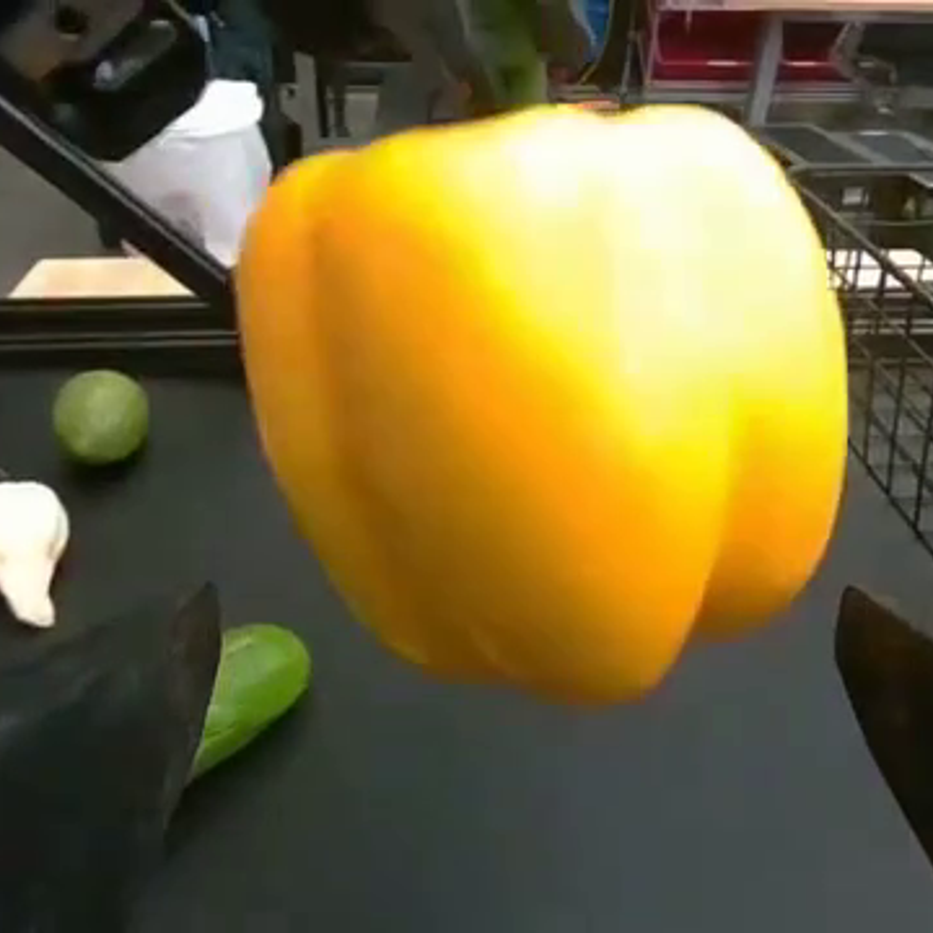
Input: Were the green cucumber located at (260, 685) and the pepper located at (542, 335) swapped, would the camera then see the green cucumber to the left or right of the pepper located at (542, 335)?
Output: right
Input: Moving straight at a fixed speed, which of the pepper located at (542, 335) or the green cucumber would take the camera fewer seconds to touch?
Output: the pepper
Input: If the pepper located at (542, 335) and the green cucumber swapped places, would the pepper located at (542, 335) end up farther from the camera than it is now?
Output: yes
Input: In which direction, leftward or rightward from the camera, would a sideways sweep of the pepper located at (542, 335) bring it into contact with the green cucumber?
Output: leftward
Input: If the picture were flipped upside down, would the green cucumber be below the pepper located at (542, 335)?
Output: no
